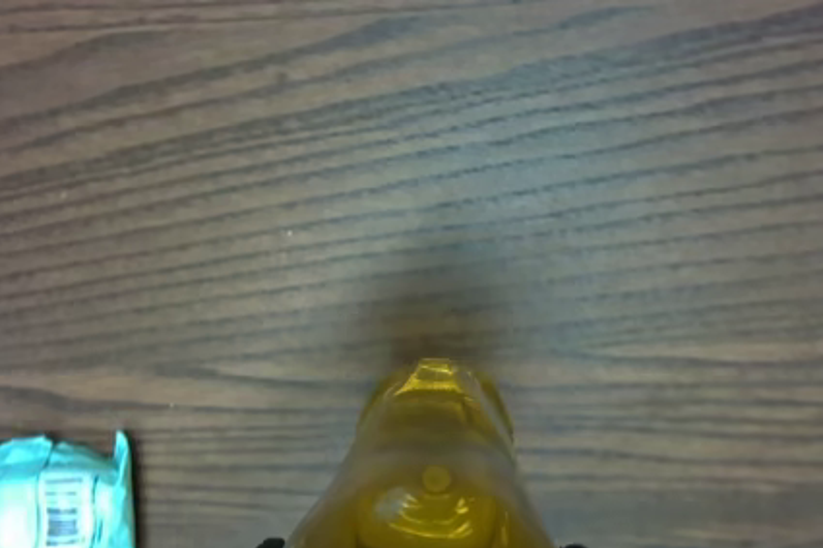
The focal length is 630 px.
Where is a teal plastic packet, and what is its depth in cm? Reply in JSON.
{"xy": [12, 519], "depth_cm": 20.9}
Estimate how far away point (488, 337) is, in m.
0.226
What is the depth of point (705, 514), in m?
0.229
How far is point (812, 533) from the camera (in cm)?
22.8
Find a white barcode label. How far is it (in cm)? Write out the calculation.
Position in the image: (64, 487)
Opposite edges: (63, 477), (63, 545)
Apparent span = 545 − 477 = 68 px
Physical span ≈ 2.3 cm
Distance = focal length × physical span ÷ apparent span = 630 × 2.3 ÷ 68 = 21.3 cm
